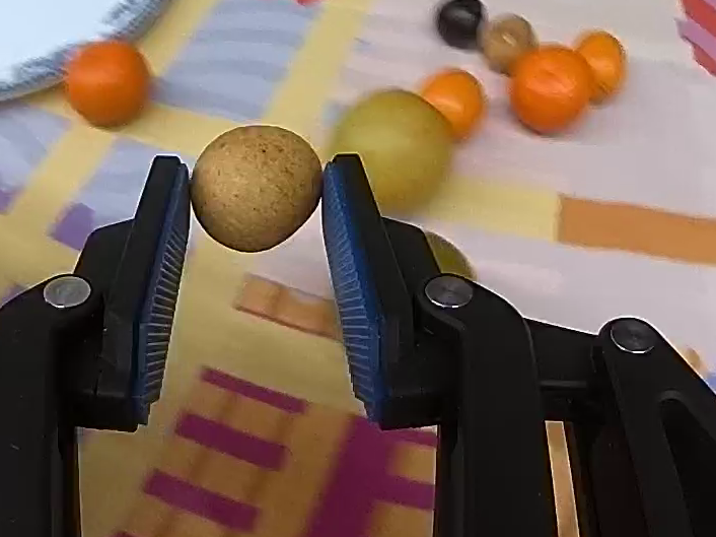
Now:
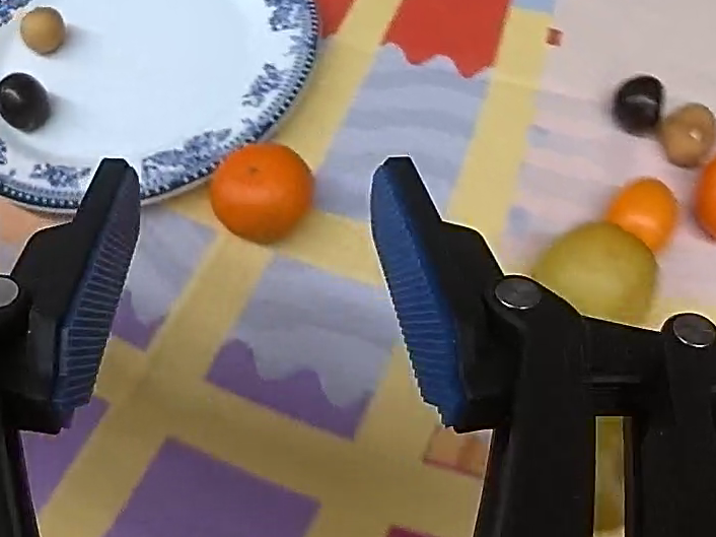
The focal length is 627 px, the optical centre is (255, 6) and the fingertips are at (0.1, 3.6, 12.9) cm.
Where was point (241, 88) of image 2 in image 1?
[102, 11]
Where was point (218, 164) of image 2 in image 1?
[73, 63]
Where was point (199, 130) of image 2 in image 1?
[64, 43]
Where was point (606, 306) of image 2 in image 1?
[392, 162]
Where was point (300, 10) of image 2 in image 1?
out of view
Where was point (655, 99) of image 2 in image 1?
[475, 15]
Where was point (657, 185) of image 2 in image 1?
[465, 76]
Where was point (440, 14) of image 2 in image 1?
out of view
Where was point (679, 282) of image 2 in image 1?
[490, 165]
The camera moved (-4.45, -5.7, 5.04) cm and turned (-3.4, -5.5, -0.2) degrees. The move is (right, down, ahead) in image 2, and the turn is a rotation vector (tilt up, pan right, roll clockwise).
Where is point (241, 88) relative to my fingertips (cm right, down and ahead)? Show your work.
Same point in image 1: (102, 11)
Lens distortion: small
Without the rotation = (102, 11) rotated by (3.4, 5.5, 0.2) degrees = (164, -26)
Shift in y = -26 - 88 = -114 px
Pixels from centre = -26 - 6 = -32 px
Depth = (focal length * move down - pixels from centre * move ahead) / shift = (627 * (-5.7) - (-32) * 5.04) / (-114) = (-3573.9 - (-161.28)) / (-114) = -3412.62 / (-114) = 29.9 cm
Right of the camera = (x - centre x) * depth / focal length = (241 - 255) * 29.9 / 627 = -0.7 cm
Down from the camera = (y - centre y) * depth / focal length = (88 - 6) * 29.9 / 627 = 3.9 cm
From the fingertips = (right, down, depth) - fingertips = (-0.7, 3.9, 29.9) - (0.1, 3.6, 12.9) = (-0.8, 0.3, 17.0) cm
If I closed now, would that point be between the fingertips? no
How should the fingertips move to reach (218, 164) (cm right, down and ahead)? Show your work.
Same point in image 1: (73, 63)
Lens distortion: small
Without the rotation = (73, 63) rotated by (3.4, 5.5, 0.2) degrees = (137, 24)
Shift in y = 24 - 164 = -140 px
Pixels from centre = 24 - 6 = 18 px
Depth = (focal length * move down - pixels from centre * move ahead) / shift = (627 * (-5.7) - 18 * 5.04) / (-140) = (-3573.9 - 90.72) / (-140) = -3664.62 / (-140) = 26.2 cm
Right of the camera = (x - centre x) * depth / focal length = (218 - 255) * 26.2 / 627 = -1.5 cm
Down from the camera = (y - centre y) * depth / focal length = (164 - 6) * 26.2 / 627 = 6.6 cm
From the fingertips = (right, down, depth) - fingertips = (-1.5, 6.6, 26.2) - (0.1, 3.6, 12.9) = (-1.6, 3.0, 13.3) cm
If I closed now, would that point be between the fingertips? no
